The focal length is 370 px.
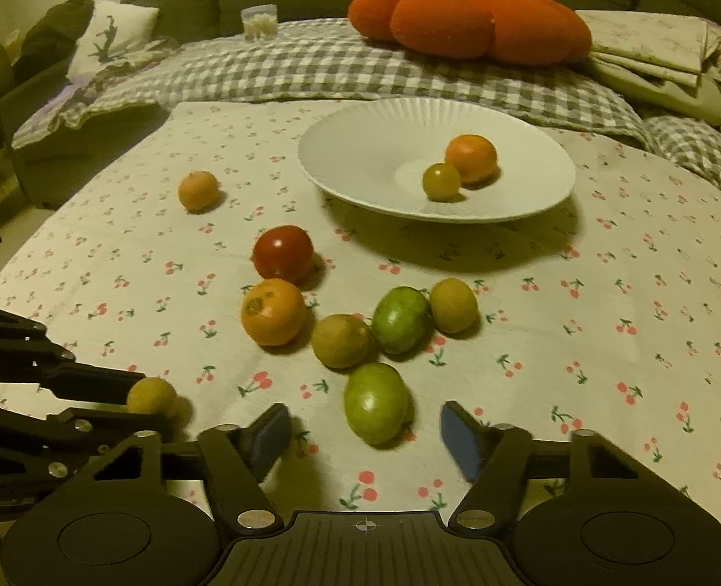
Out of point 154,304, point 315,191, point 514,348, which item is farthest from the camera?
point 315,191

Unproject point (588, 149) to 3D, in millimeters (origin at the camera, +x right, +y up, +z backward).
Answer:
(242, 159, -327)

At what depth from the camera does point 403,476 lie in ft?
0.46

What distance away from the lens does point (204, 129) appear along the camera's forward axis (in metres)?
0.43

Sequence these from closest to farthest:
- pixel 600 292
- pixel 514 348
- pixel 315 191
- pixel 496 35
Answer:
1. pixel 514 348
2. pixel 600 292
3. pixel 315 191
4. pixel 496 35

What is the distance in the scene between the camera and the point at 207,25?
899 mm

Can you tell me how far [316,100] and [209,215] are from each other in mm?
250

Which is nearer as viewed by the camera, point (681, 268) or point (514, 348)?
point (514, 348)

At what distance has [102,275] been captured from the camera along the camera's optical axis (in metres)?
0.25

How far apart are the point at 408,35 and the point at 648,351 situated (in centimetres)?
42.2

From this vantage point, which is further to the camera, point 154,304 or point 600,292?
point 154,304

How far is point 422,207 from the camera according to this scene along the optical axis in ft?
0.81

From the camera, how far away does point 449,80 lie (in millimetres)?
396

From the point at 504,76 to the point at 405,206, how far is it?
30.3cm

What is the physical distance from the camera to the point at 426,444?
0.494ft

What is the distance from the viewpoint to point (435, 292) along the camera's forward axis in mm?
187

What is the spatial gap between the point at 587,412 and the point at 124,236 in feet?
1.19

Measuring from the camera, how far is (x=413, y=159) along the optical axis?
0.31 metres

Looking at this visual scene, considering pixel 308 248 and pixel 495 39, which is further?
pixel 495 39

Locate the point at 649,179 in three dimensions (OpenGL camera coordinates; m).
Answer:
(0.309, 0.130, -0.300)

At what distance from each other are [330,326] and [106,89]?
3.068ft

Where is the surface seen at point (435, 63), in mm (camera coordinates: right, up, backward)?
(94, 298, -410)

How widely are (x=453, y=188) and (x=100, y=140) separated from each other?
819 mm
